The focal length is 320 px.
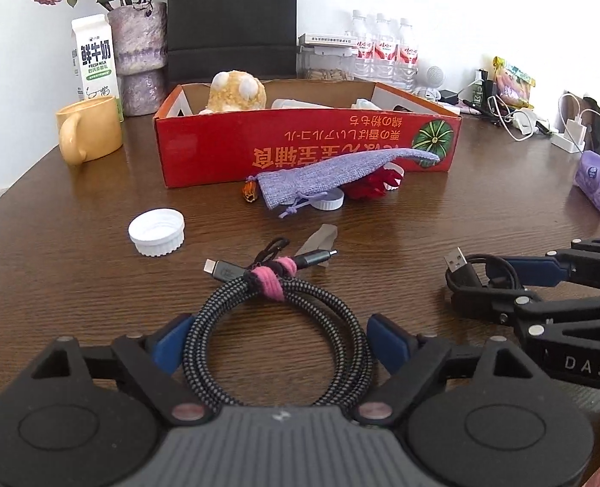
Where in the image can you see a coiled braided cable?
(276, 335)

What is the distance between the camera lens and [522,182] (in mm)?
370

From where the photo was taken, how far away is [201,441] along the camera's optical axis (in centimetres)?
4.9

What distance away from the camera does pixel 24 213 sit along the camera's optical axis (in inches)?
9.93

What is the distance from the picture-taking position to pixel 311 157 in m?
0.306

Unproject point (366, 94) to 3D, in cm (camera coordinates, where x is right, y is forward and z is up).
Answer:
(11.7, 50.0, 25.7)

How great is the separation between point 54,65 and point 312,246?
0.805 m

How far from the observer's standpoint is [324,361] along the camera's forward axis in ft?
0.496

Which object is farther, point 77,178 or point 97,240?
point 77,178

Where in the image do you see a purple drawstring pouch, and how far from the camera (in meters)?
(327, 175), 0.240 meters

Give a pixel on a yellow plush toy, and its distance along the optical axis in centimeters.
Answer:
(236, 92), 29.3 centimeters

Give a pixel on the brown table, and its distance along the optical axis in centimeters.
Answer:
[71,263], 19.7 centimeters

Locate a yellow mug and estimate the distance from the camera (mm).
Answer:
[90,128], 339 mm

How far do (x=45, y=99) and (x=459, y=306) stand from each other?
92.3 centimetres

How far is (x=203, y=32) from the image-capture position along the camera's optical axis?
0.498 metres

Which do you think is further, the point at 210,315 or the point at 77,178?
the point at 77,178

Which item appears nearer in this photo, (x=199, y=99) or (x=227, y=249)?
(x=227, y=249)

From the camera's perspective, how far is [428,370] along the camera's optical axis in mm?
76

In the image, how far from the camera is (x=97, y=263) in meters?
0.199

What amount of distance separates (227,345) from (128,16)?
2.041 feet

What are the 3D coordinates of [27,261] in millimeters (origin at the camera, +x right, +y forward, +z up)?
(-224, 192, -16)

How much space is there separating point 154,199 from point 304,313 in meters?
0.189

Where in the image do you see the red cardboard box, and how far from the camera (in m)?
[306,143], 0.296 m
